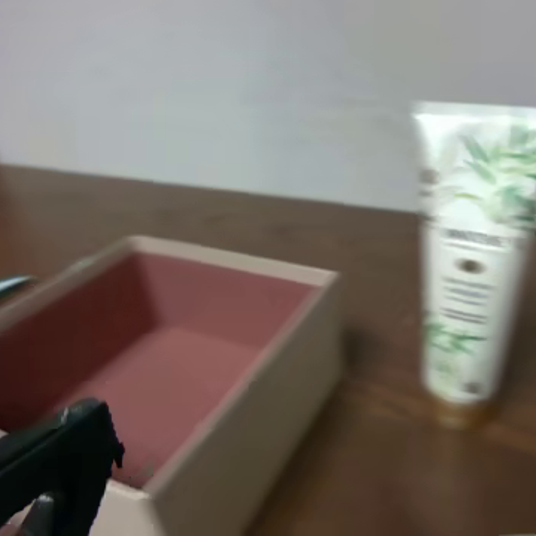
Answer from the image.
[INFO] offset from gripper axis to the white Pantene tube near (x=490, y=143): right: 3.0 inches, up: 1.0 inches
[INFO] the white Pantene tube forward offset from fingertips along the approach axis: 7.2 inches
